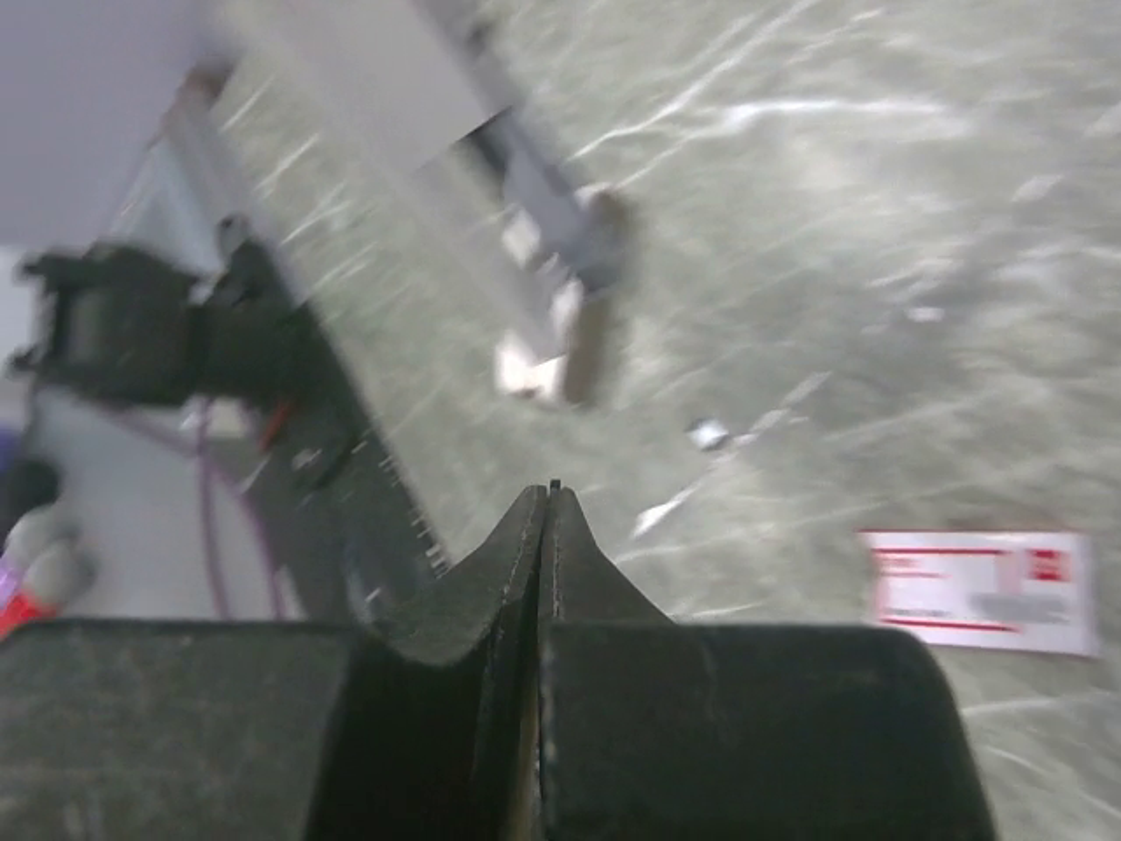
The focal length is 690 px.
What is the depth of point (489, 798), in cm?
6.8
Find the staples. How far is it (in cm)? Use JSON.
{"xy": [710, 433], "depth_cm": 30.1}
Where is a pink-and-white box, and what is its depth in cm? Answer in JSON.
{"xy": [981, 593], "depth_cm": 23.1}
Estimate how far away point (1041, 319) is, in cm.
23.7
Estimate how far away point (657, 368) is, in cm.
31.8
